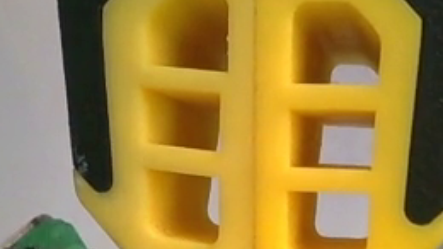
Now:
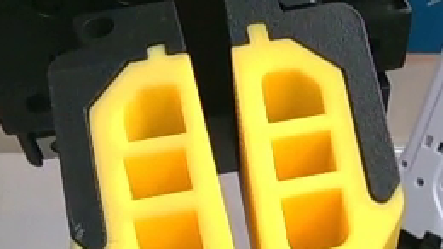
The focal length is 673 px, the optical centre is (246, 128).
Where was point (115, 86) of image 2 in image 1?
moved
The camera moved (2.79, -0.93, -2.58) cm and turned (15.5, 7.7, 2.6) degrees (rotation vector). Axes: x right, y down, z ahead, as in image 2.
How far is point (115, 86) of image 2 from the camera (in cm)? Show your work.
Same point in image 1: it moved, so can't triangulate
Depth by eye ≈ 12.3 cm
